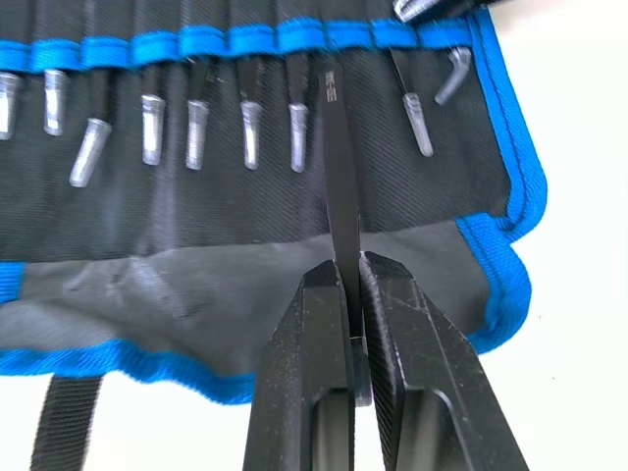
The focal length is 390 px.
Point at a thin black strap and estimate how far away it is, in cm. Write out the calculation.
Position in the image: (58, 432)
Endpoints: (40, 417), (89, 428)
Span in the image = √((89 - 40)² + (428 - 417)²) = 50 px
True span ≈ 1.5 cm
Depth = focal length × true span / span in the image = 390 × 1.5 / 50 = 11.7 cm
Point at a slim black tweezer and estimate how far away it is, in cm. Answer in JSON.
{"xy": [338, 177], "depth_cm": 11.0}
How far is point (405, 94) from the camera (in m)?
0.147
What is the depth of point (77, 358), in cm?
10.0
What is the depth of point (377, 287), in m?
0.077
